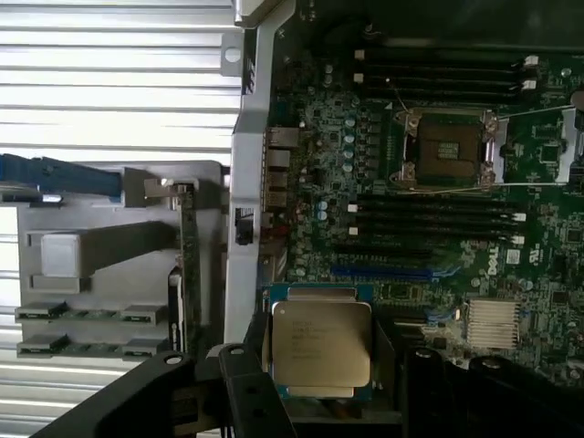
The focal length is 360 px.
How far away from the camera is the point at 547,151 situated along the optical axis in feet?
1.076

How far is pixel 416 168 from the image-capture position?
1.094 ft

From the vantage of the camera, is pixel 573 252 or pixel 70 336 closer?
pixel 573 252

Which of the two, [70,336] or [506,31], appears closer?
[506,31]

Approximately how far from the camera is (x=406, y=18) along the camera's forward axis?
281 millimetres

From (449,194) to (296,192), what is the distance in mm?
143

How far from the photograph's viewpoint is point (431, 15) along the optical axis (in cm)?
27.3

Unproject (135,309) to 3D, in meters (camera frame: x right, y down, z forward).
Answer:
(-0.155, 0.086, 0.355)

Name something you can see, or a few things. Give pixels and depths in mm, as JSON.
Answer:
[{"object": "cpu", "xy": [321, 343], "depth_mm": 134}]

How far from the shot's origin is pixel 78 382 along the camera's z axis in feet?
1.267

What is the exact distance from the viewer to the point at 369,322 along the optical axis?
5.27 inches

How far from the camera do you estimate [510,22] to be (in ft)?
0.901

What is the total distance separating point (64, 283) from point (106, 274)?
0.041 meters

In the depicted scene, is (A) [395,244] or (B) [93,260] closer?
(B) [93,260]

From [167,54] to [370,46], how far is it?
0.660 feet

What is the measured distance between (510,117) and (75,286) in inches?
17.87

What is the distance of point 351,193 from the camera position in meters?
0.339

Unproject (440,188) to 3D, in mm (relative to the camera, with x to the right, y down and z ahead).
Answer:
(139, -33, 334)
